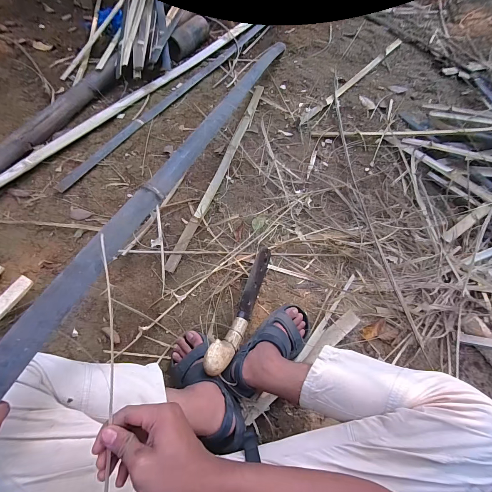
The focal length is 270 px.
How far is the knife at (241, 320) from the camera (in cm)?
69.4
